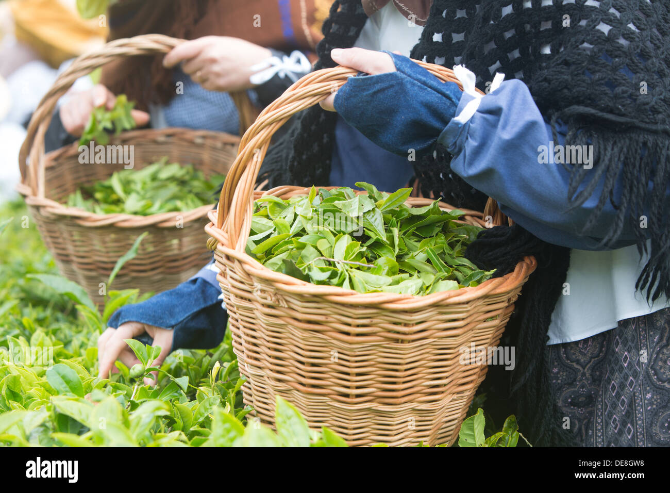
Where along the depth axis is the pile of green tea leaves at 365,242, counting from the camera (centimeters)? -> I'd say 110.8cm.
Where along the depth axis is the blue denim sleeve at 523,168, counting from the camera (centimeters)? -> I'd say 97.0cm.
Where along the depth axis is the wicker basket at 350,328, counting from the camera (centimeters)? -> I'd say 96.2cm.
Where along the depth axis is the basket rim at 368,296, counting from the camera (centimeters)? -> I'd say 94.0cm.
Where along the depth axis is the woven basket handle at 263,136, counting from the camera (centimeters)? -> I'd say 103.0cm.
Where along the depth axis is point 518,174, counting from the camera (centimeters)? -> I'd say 97.3cm.
